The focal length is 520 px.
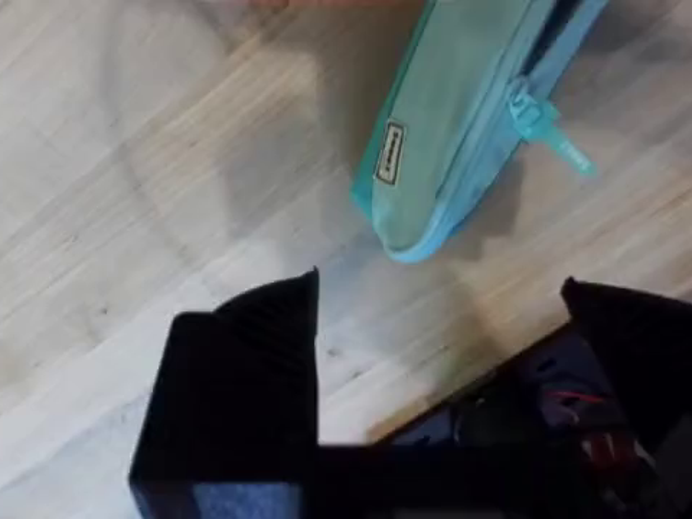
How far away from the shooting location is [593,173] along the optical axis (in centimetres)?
35.9

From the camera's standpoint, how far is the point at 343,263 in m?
0.36

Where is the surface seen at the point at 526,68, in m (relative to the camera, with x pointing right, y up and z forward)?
(0.080, 0.085, 0.237)

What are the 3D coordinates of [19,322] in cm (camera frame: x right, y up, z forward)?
(-22.8, -4.4, 35.7)

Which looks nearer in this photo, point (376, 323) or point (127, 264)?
point (127, 264)

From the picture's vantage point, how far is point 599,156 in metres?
0.35

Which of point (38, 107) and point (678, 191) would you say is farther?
point (678, 191)

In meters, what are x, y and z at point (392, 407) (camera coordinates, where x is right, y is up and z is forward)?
(0.036, -0.115, 0.408)

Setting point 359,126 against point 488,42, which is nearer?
point 488,42

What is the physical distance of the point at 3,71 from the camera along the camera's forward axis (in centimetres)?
30.3

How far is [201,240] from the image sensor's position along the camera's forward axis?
0.35 meters

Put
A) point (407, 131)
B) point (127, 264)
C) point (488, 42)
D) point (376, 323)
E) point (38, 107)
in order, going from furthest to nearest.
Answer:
point (376, 323), point (127, 264), point (38, 107), point (407, 131), point (488, 42)

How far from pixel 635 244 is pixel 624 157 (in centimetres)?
6.4

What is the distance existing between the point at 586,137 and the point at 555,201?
0.145 ft

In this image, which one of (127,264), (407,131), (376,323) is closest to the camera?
(407,131)

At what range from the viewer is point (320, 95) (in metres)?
0.33

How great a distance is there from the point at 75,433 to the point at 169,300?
135mm

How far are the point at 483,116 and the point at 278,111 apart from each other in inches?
5.25

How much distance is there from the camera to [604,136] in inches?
13.83

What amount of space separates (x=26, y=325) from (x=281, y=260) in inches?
7.30

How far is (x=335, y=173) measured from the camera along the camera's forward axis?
1.124ft

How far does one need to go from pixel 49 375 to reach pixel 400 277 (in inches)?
10.36

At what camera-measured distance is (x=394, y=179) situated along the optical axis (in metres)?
0.29
